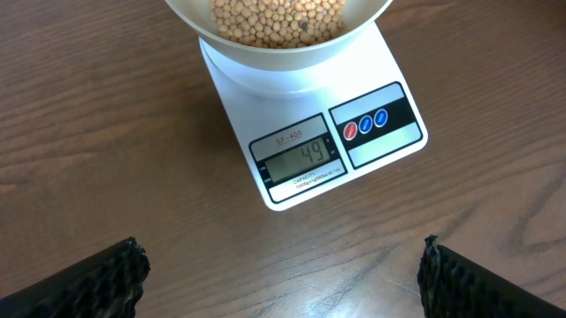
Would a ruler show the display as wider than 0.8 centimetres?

yes

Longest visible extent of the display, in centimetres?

5.1

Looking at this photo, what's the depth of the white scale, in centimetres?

24.3

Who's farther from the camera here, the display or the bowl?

display

